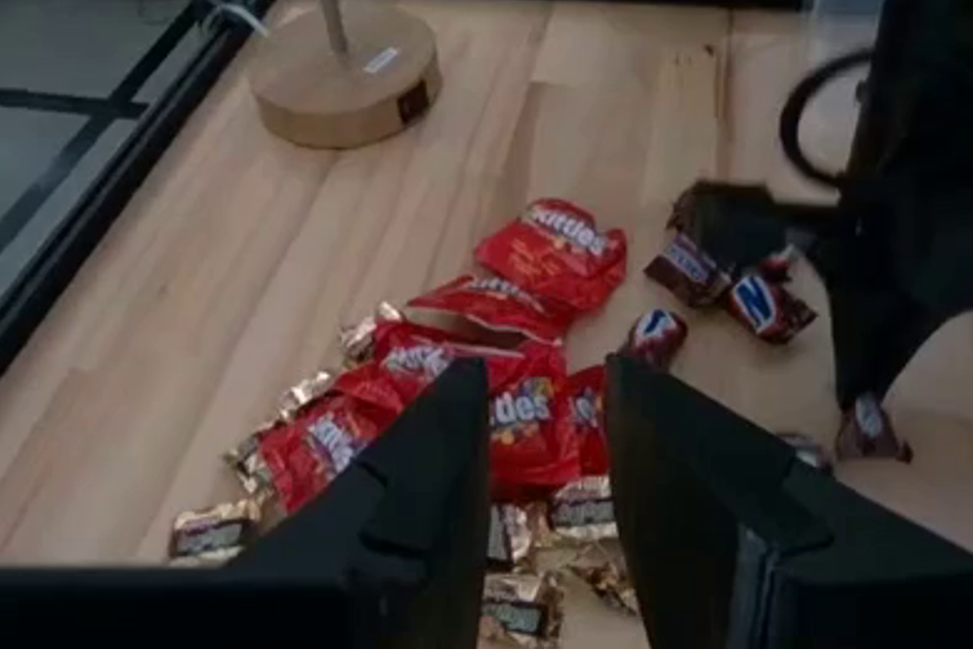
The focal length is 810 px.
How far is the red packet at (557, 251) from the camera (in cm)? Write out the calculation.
Real size ≈ 7.2 cm
Edges: (510, 225), (617, 286)
Size in pixels = sqrt((617 - 510)^2 + (286 - 225)^2) = 123 px
Distance = focal length * real size / size in pixels = 810 * 7.2 / 123 = 47.4 cm
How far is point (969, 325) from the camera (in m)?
0.426
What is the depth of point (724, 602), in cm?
6.7
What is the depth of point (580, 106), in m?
0.581
